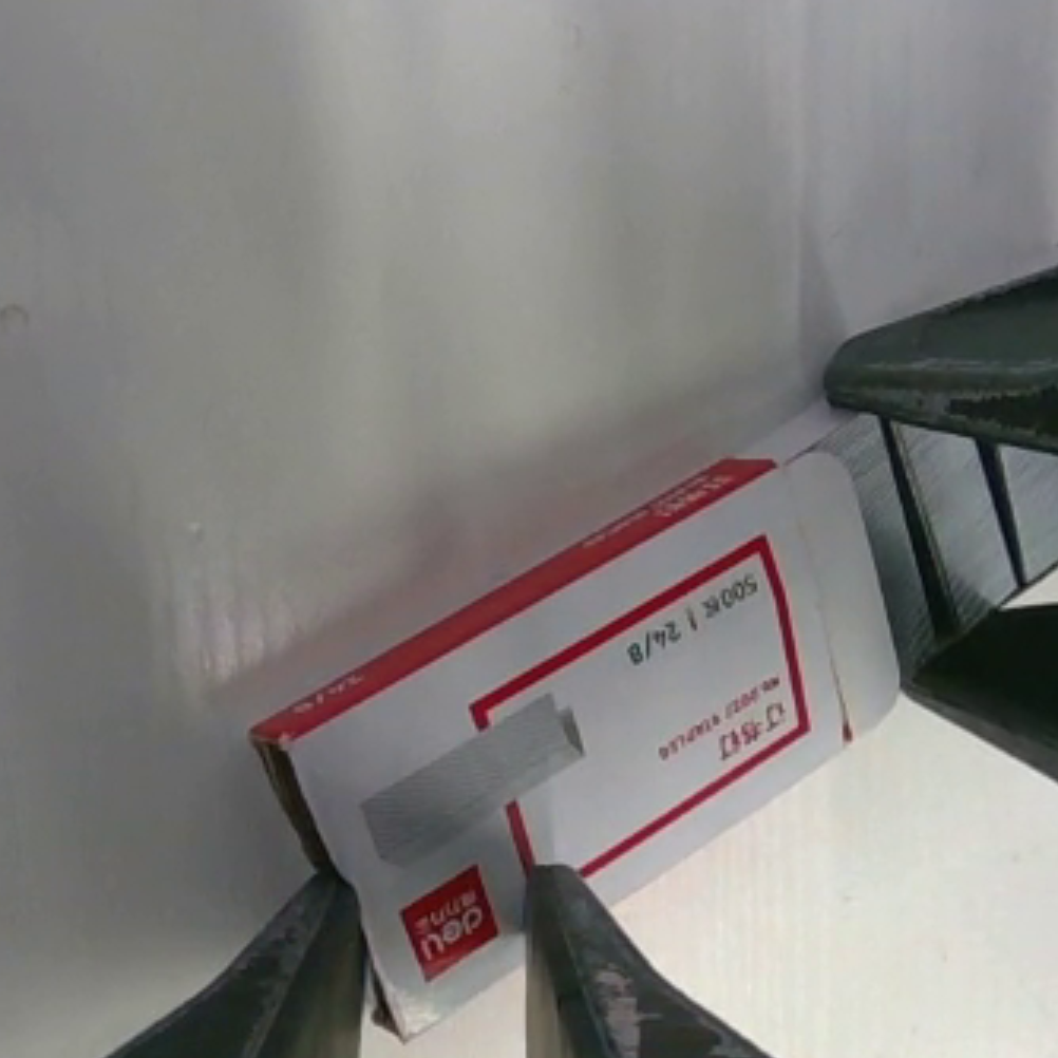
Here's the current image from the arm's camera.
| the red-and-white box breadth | 3.8 cm |
